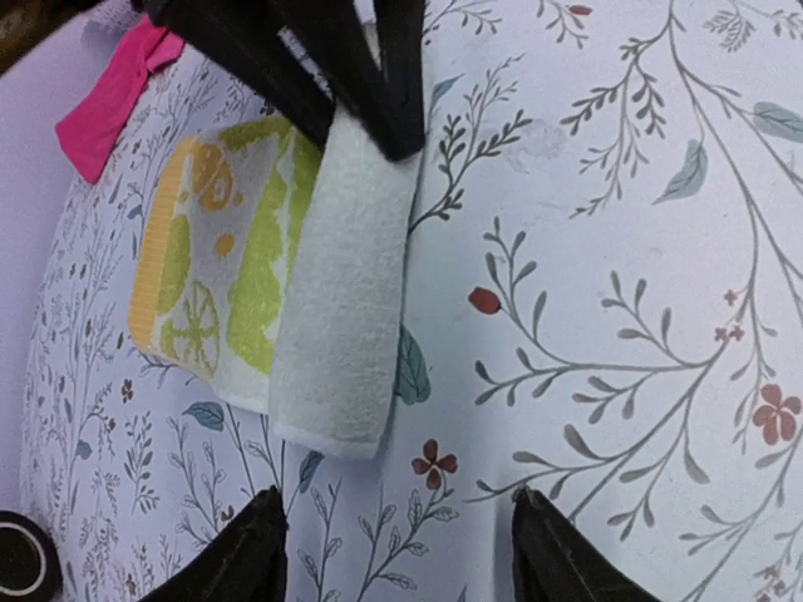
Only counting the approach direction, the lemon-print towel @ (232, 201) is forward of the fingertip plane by 12.4 cm.
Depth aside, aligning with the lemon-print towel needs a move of 7.8 cm left and 4.7 cm up.
